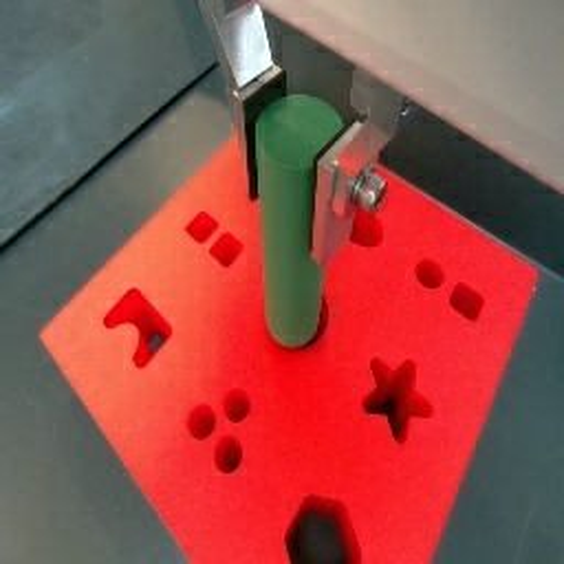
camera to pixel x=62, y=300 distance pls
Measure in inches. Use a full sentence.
Pixel x=62, y=300 has a depth from the camera of 11.0 inches.
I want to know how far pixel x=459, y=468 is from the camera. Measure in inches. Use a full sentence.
Measured from the camera, pixel x=459, y=468 is 6.7 inches away.
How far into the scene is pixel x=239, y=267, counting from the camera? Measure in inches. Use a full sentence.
Measured from the camera, pixel x=239, y=267 is 9.0 inches away.
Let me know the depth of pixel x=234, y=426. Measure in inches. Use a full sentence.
From the lens, pixel x=234, y=426 is about 7.2 inches away.
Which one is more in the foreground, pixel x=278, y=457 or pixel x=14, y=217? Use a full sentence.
Weighing pixel x=278, y=457 against pixel x=14, y=217 for camera distance, the nearer is pixel x=278, y=457.
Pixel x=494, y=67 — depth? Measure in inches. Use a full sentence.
The distance between the lens and pixel x=494, y=67 is 2.4 inches.
